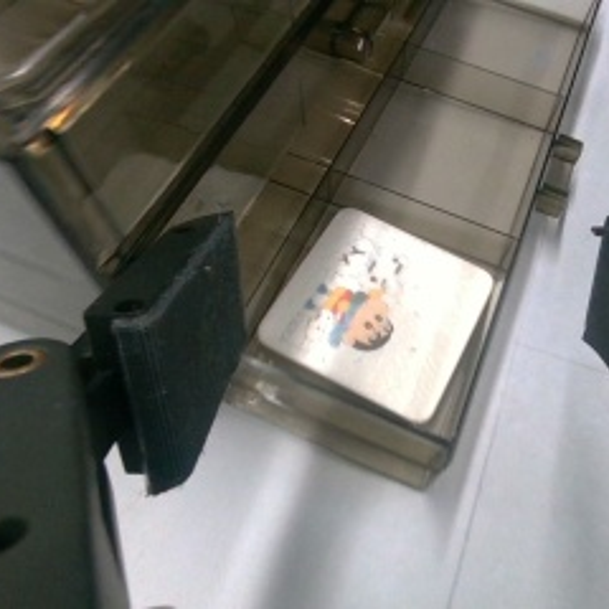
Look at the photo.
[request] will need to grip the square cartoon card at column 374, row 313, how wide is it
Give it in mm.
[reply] 56
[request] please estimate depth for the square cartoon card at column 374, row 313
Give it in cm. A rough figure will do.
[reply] 17
